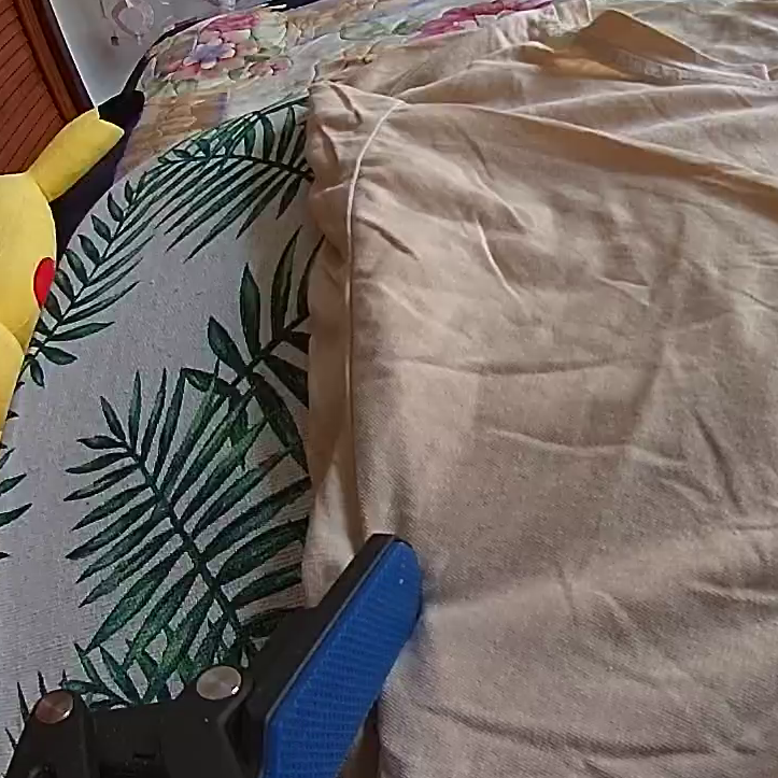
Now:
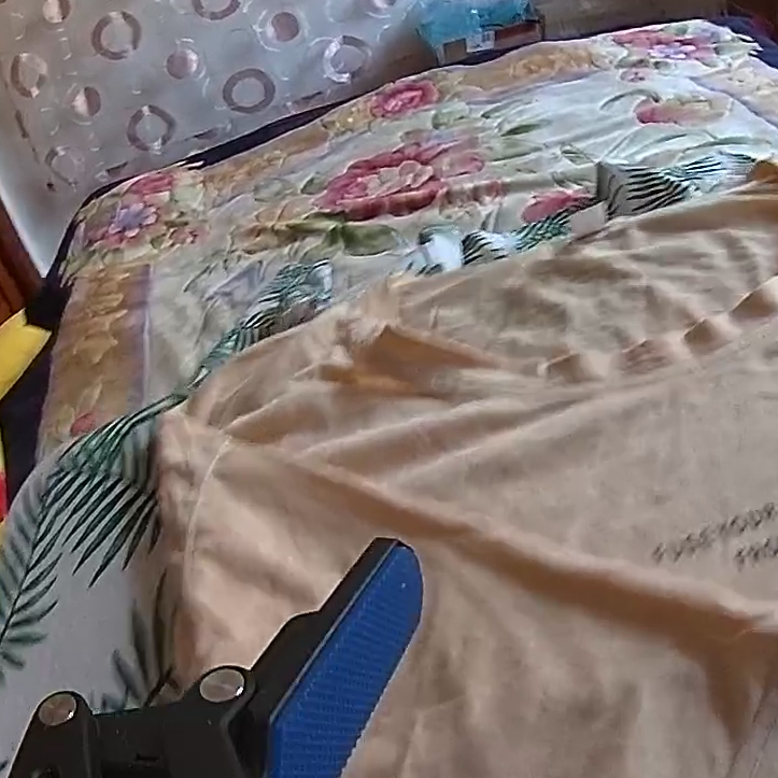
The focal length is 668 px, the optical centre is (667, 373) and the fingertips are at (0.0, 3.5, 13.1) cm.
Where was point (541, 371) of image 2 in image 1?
[764, 73]
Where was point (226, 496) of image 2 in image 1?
[403, 140]
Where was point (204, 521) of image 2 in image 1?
[377, 154]
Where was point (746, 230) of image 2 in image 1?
out of view
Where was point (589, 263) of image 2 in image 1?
out of view
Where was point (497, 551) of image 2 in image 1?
[752, 188]
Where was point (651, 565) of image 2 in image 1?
out of view
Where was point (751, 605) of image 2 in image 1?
out of view
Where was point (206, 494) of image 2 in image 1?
[378, 136]
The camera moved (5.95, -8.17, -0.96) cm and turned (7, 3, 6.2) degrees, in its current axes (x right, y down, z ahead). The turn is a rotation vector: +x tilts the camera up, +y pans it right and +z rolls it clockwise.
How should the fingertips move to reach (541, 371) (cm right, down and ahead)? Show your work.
Match in image 1: (764, 73)
Lens distortion: too large to triangulate
Depth ≈ 24.2 cm
Right of the camera = (x - centre x) * depth / focal length = (541 - 667) * 24.2 / 668 = -4.6 cm
Down from the camera = (y - centre y) * depth / focal length = (371 - 373) * 24.2 / 668 = -0.1 cm
From the fingertips = (right, down, depth) - fingertips = (-4.6, -0.1, 24.2) - (0.0, 3.5, 13.1) = (-4.6, -3.6, 11.1) cm
Between the fingers? no
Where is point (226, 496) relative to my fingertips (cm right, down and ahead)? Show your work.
Match in image 1: (403, 140)
Lens distortion: too large to triangulate
Depth ≈ 19.4 cm
Right of the camera ≈ -15.5 cm
Down from the camera ≈ 4.3 cm
From the fingertips = (right, down, depth) - fingertips = (-15.5, 4.3, 19.4) - (0.0, 3.5, 13.1) = (-15.5, 0.8, 6.3) cm
Between the fingers? no
